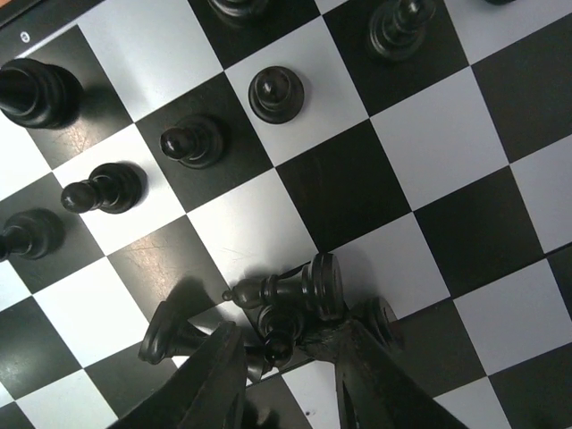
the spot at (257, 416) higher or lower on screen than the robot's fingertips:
Lower.
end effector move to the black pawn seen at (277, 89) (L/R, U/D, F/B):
Left by 3 mm, up by 63 mm, forward by 14 mm.
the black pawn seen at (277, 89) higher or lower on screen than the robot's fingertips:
Higher.
